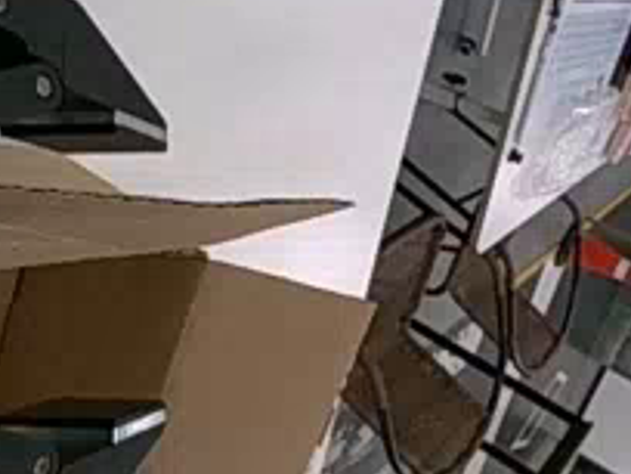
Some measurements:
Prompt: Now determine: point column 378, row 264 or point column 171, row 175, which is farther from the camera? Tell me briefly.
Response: Probably point column 378, row 264.

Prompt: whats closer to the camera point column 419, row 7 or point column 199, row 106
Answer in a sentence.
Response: The nearer one is point column 199, row 106.

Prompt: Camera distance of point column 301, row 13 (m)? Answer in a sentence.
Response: Point column 301, row 13 sits about 0.408 m away.

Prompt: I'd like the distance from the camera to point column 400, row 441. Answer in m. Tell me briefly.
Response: 1.659 m.

